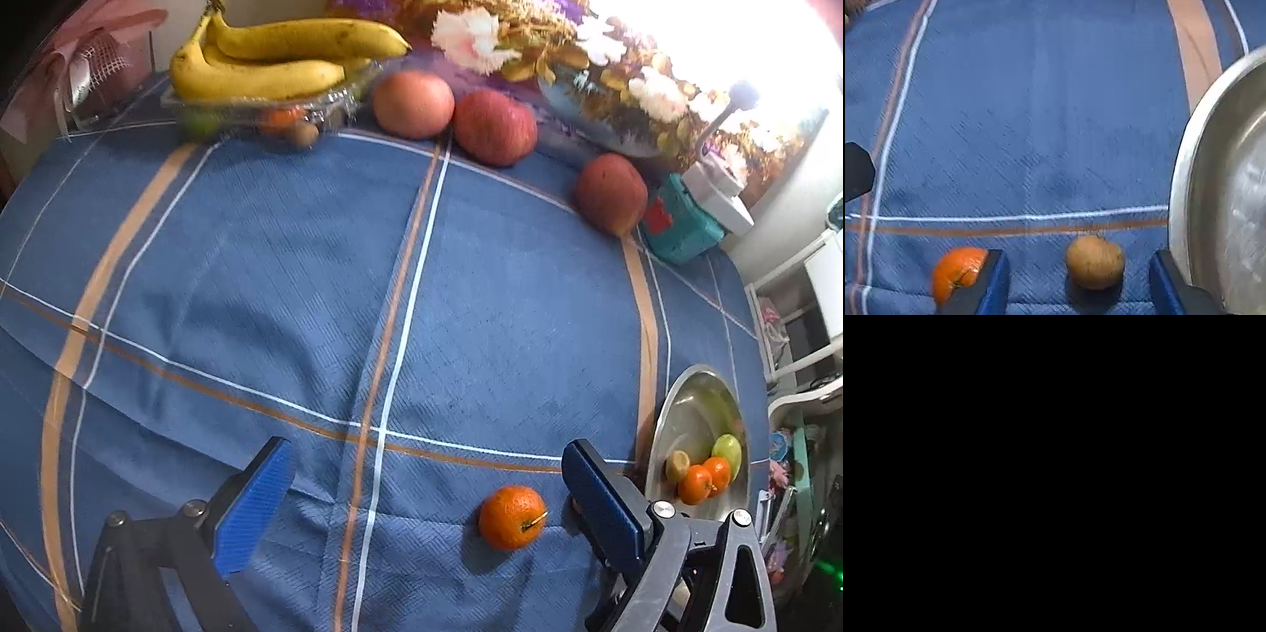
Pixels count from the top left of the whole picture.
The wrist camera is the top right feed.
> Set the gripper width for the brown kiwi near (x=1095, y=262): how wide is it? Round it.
1 inch
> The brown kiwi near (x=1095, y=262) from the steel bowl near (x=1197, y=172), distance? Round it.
2 inches
